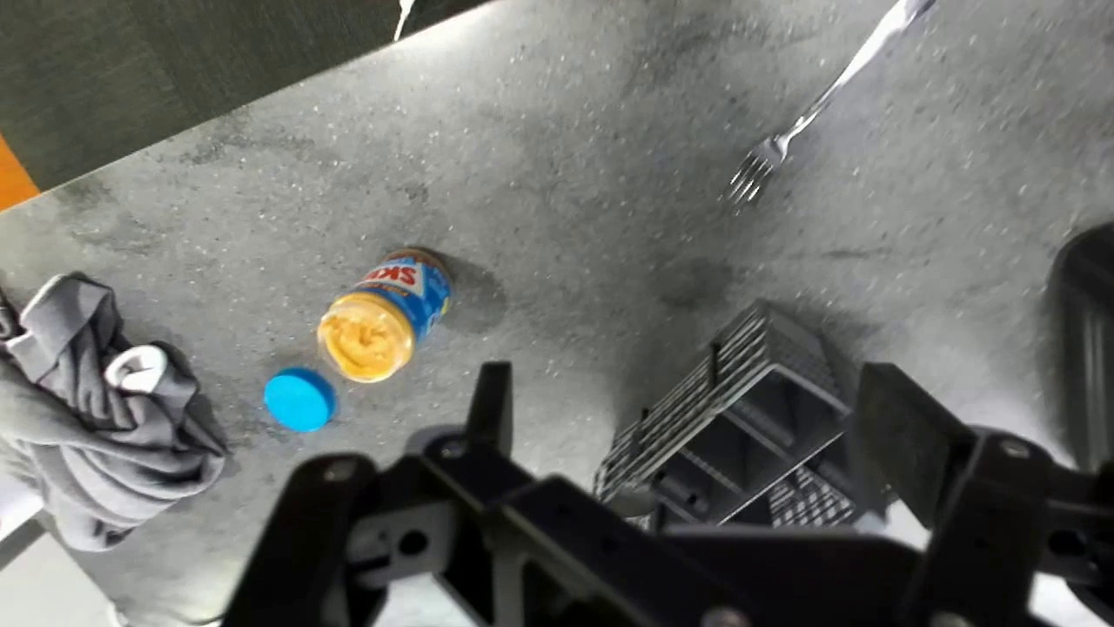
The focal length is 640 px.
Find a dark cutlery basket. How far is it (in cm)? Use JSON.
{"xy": [739, 417], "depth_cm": 50.8}
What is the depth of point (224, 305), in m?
0.643
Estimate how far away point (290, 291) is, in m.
0.625
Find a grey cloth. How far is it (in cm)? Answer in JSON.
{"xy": [97, 417], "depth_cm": 65.8}
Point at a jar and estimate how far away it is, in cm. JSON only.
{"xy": [395, 305], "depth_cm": 49.9}
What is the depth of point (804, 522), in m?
0.530
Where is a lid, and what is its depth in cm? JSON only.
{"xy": [299, 400], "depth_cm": 66.6}
